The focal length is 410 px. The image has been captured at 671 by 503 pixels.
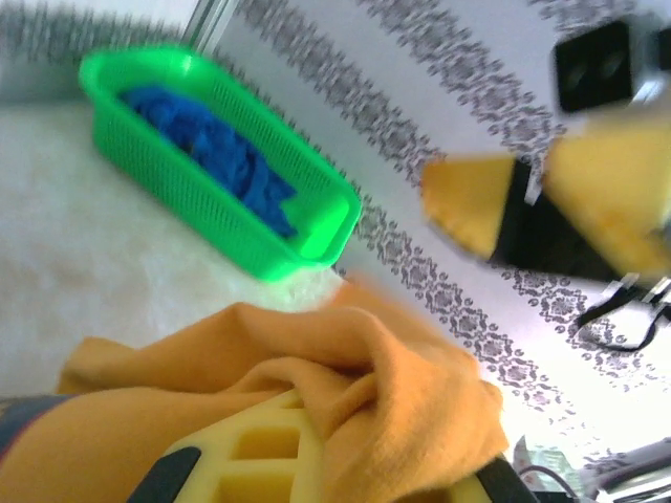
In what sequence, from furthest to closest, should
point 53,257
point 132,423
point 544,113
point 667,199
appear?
point 544,113
point 53,257
point 667,199
point 132,423

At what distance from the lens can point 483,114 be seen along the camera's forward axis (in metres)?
0.570

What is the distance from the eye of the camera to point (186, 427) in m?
0.097

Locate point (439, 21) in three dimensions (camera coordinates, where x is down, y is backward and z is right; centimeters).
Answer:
(-31.3, -54.8, 14.9)

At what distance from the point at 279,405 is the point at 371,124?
23.97 inches

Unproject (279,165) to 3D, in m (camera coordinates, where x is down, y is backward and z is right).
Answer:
(-0.149, -0.685, -0.081)

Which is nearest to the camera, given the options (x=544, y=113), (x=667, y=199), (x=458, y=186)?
(x=667, y=199)

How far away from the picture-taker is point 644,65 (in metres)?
0.185

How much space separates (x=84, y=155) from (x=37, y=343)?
0.848ft

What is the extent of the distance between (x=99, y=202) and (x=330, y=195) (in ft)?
1.124

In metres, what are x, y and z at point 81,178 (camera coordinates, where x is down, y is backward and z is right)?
(-0.089, -0.479, -0.290)

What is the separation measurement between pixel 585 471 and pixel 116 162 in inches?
34.94

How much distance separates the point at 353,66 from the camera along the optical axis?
2.017 ft

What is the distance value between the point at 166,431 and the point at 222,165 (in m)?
0.497

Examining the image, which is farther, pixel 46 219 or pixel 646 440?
pixel 646 440

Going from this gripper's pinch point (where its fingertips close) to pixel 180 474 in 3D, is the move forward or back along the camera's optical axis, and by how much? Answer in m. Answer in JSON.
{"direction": "back", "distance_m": 0.036}

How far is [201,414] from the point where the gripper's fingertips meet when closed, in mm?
31

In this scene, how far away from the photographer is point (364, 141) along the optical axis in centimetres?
65.3

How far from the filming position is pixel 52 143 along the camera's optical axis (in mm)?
484

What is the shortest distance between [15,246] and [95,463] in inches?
14.76

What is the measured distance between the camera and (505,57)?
53.4 cm

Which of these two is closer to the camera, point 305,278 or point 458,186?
point 458,186

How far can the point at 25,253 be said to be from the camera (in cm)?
38.5

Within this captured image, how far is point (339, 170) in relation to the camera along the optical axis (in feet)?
2.253

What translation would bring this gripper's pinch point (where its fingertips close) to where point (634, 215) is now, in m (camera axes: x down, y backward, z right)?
(-0.047, -0.034, 0.095)

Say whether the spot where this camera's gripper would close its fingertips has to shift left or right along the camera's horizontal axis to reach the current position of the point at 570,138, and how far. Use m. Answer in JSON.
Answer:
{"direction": "right", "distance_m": 0.077}

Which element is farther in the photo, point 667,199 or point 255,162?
point 255,162
